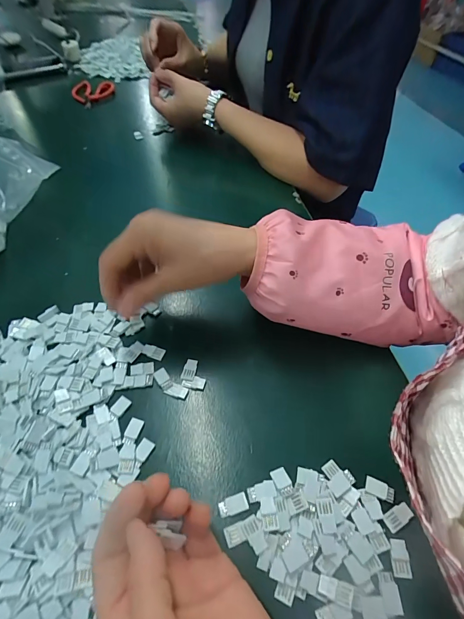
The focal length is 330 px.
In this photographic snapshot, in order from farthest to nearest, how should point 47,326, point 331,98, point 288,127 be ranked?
point 288,127, point 331,98, point 47,326

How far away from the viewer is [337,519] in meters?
0.232

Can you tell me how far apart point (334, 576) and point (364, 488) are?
6.0cm

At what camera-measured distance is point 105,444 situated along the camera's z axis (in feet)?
0.861

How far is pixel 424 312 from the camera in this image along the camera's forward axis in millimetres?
292

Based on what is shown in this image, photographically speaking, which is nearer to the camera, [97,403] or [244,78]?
[97,403]

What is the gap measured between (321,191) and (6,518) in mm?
491

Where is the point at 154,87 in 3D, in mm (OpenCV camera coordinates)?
(-128, -368, 550)

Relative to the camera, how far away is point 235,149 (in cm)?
50.7

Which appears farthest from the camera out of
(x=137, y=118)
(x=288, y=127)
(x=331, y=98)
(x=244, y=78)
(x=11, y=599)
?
(x=137, y=118)

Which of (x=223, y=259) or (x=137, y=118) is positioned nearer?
(x=223, y=259)

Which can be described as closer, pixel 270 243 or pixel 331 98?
pixel 270 243

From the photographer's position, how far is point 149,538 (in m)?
0.169

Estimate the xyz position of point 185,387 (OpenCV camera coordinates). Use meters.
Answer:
(-0.041, 0.070, 0.296)

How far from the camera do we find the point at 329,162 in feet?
1.425

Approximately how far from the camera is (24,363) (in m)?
0.301

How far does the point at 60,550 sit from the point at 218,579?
107 millimetres

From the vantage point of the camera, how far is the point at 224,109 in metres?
0.498

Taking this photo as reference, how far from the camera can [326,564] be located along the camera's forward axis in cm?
22.0

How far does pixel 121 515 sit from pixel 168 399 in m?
0.121

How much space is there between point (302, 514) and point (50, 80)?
38.79 inches

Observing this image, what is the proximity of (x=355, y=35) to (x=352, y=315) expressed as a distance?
0.343 m

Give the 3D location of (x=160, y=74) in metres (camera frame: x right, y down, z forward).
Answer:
(-0.117, -0.382, 0.539)
